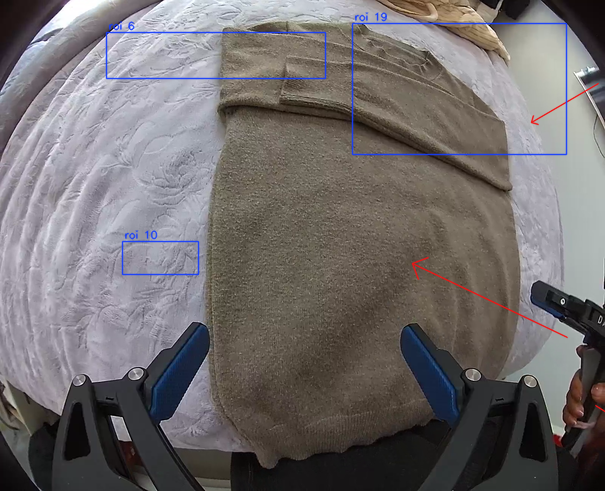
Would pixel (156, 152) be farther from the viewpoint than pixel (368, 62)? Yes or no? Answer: no
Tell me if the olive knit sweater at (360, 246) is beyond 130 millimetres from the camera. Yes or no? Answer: yes
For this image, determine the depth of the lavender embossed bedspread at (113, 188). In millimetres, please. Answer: 166
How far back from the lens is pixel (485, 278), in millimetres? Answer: 242
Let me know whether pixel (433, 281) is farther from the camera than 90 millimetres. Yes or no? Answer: yes
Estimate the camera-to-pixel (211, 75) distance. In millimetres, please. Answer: 194
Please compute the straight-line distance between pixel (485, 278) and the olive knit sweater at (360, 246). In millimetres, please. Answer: 201
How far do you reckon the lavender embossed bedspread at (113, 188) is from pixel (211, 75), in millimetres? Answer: 166
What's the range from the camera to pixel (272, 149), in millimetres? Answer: 196
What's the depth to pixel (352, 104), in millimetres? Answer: 206
